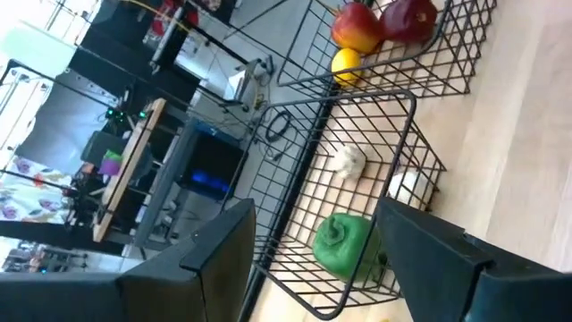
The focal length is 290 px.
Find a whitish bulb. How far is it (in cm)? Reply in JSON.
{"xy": [349, 162], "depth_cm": 41.2}
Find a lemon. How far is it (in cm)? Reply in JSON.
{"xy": [346, 59], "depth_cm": 49.9}
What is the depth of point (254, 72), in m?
3.130
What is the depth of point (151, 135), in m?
2.432
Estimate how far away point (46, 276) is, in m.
0.036
